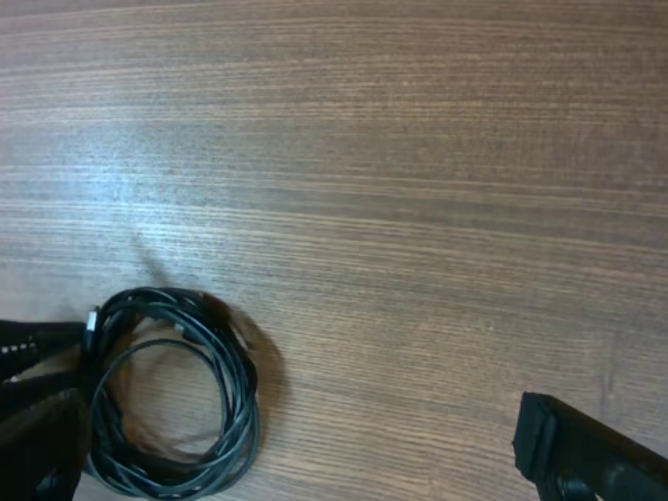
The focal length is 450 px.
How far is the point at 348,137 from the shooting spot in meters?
0.26

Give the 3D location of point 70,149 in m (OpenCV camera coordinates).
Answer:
(-0.182, -0.070, 0.300)

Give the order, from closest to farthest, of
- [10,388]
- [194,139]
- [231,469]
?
[10,388]
[231,469]
[194,139]

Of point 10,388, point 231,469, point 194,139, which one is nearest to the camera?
point 10,388

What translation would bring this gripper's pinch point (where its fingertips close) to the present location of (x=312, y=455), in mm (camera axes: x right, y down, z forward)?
(-7, 81, 160)

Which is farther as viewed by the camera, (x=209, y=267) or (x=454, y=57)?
(x=209, y=267)

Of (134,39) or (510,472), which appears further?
(134,39)

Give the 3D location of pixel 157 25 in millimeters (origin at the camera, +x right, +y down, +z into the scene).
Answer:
(-117, -149, 292)

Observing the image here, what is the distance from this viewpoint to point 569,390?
0.23 m

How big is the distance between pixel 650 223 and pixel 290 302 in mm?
190

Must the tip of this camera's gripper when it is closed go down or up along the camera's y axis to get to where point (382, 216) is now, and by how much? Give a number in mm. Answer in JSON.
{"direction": "up", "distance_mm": 54}

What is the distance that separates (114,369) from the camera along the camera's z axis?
0.910 ft

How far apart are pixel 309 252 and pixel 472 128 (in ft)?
0.37

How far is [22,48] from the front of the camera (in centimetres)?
31.4

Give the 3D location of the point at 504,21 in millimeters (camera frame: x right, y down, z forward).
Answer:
(93, -125, 249)

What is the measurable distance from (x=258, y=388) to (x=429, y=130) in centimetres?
17.7

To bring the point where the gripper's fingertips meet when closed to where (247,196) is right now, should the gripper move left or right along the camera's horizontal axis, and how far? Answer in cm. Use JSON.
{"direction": "left", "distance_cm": 4.8}

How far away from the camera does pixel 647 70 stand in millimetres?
234

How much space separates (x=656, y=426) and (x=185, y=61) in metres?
0.33

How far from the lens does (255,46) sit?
0.28 metres

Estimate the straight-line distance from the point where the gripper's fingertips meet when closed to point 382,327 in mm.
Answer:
160

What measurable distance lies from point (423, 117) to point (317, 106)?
0.06 m

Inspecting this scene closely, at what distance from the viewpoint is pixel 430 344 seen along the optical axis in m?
0.25

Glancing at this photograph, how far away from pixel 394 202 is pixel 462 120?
0.189ft

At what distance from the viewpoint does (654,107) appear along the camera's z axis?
0.762ft

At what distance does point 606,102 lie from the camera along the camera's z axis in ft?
0.78
